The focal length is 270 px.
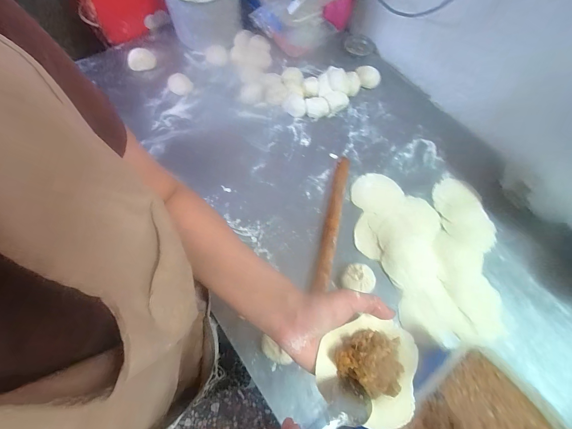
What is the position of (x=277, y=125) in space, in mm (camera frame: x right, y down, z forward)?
(-22, -236, 716)

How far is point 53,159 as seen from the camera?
16.3 centimetres

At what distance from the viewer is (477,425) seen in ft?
1.224

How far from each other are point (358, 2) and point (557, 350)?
0.872 metres

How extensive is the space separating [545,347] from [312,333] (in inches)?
21.62

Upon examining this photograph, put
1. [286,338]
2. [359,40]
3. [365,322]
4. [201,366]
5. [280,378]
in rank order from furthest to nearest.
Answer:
[359,40]
[280,378]
[201,366]
[365,322]
[286,338]

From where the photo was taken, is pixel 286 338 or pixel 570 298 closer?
pixel 286 338

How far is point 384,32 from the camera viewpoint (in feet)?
2.471

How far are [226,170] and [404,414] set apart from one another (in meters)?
0.555

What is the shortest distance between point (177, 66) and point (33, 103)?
0.751 m

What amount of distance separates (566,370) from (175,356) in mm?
689

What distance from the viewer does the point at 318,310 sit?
262mm

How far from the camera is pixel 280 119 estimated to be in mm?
725

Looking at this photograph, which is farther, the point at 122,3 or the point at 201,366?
the point at 122,3

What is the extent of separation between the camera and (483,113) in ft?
2.180

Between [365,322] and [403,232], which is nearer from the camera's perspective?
[365,322]

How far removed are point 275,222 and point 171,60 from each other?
599 mm

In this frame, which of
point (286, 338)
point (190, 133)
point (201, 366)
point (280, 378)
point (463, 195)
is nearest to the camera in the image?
point (286, 338)

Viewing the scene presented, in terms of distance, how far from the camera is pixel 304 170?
2.183 feet

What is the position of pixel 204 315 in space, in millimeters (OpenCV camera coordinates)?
(-122, 152, 406)

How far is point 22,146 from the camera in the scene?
0.150 meters

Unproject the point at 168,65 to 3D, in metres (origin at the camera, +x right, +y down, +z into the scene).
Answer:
(-0.343, -0.436, 0.792)

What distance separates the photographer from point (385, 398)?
26.8 centimetres
